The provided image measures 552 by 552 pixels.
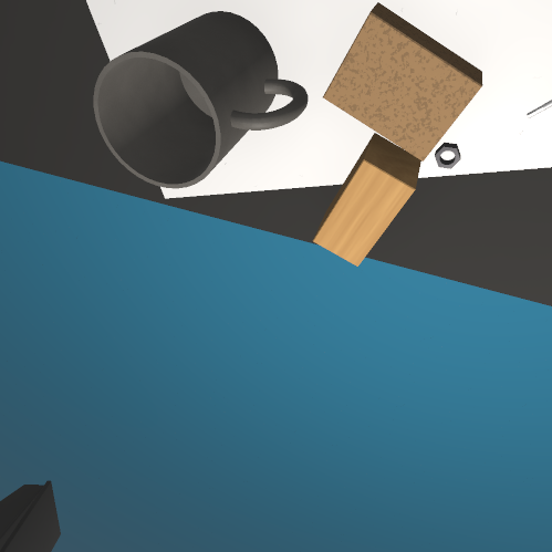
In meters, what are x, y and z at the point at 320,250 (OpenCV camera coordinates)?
(0.129, -0.074, 1.469)

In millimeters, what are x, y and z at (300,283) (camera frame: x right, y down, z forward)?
(76, 24, 1567)

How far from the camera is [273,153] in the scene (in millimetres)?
418

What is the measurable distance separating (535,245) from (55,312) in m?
1.985

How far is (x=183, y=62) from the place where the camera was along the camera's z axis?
28.1 cm

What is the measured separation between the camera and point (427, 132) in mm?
336

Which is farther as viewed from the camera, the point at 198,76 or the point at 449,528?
the point at 449,528

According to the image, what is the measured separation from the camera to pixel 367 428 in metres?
1.891

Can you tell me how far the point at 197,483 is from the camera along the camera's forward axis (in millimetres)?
2569

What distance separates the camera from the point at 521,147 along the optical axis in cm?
35.5

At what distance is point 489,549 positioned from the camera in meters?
2.131

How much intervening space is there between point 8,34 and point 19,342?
2.111 metres

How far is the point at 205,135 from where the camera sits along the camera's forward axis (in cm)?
38.7

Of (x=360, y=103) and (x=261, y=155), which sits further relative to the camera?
(x=261, y=155)

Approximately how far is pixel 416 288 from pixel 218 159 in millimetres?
1222

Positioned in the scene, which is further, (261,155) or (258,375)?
(258,375)

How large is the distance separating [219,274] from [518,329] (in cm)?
91.7
